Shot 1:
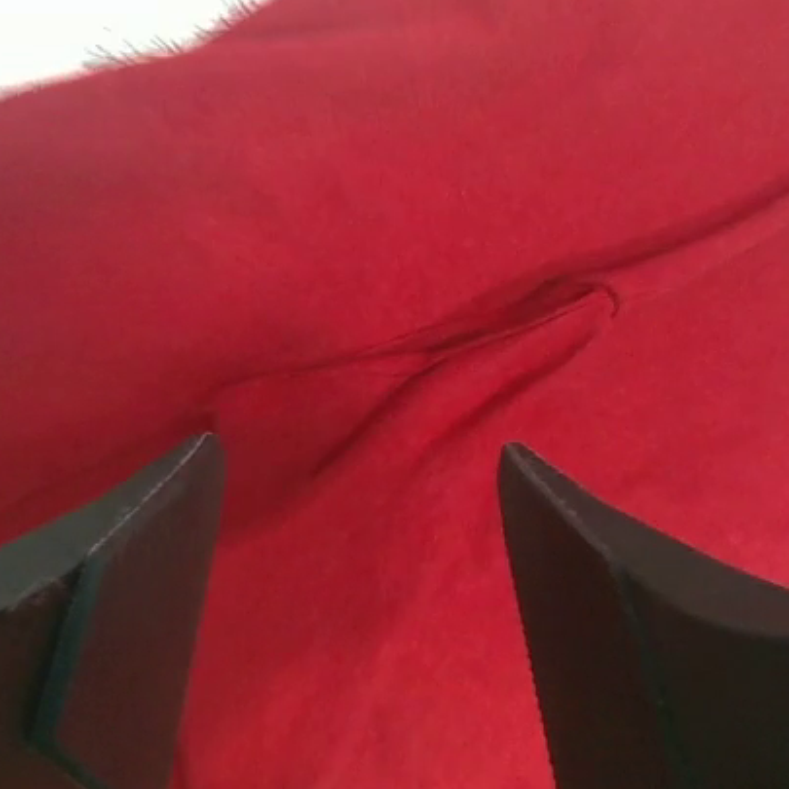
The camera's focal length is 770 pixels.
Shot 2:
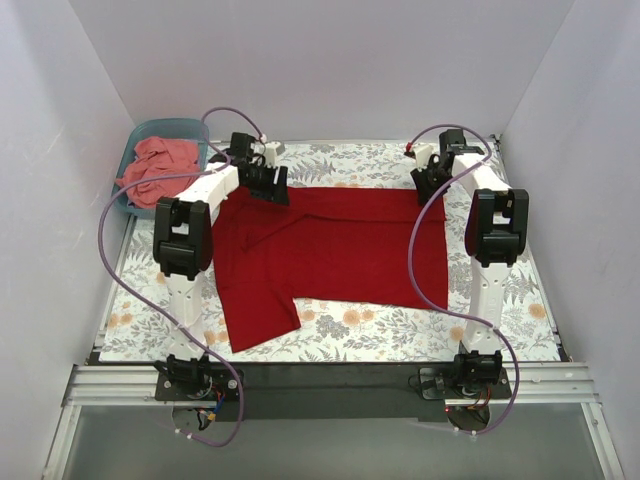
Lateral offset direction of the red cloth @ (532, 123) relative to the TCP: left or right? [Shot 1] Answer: right
